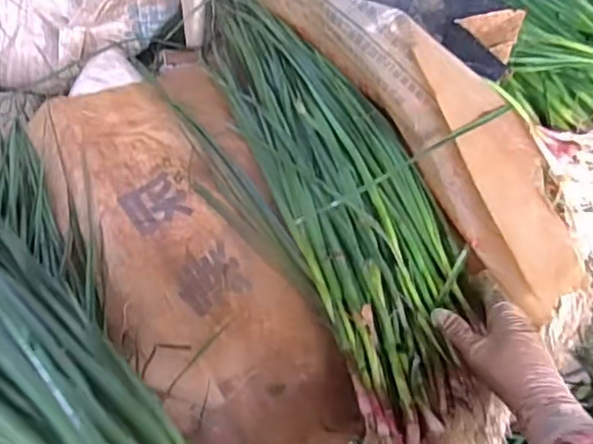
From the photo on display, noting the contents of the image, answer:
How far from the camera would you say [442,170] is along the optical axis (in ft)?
2.116

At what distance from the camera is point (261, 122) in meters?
0.703

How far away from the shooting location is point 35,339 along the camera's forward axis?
1.444ft

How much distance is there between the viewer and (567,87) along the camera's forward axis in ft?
2.451

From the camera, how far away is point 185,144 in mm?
701

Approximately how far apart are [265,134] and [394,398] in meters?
0.330

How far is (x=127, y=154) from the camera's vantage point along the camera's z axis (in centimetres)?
68.0

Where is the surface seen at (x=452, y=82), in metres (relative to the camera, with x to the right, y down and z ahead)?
(0.170, -0.153, 0.658)

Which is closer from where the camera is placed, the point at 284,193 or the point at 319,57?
the point at 284,193

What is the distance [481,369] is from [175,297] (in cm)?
30.1

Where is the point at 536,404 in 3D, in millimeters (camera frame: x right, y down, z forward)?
(198, 152, 498)

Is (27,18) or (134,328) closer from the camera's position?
(134,328)

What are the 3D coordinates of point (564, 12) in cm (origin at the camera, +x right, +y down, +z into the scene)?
(34.4, -26.9, 78.5)

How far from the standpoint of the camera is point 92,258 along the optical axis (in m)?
0.612

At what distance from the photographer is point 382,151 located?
26.79 inches

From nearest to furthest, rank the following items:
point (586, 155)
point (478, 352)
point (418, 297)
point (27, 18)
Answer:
point (478, 352) → point (418, 297) → point (586, 155) → point (27, 18)

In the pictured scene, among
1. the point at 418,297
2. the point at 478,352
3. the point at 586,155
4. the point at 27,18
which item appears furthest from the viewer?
the point at 27,18

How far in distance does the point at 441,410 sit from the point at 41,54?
80.1cm

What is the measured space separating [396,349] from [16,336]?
33.9cm

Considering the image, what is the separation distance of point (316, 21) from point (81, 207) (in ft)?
1.159

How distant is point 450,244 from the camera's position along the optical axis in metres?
0.655

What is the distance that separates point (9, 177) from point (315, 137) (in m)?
0.366

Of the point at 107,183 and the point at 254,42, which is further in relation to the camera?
the point at 254,42
